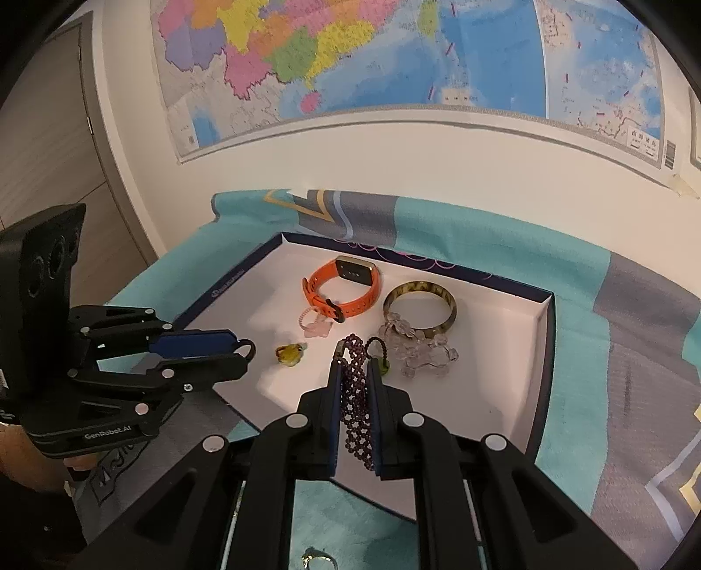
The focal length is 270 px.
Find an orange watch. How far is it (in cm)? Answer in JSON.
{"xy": [354, 270], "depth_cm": 25.2}
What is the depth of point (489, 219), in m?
0.246
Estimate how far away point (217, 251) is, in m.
0.382
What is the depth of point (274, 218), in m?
0.428
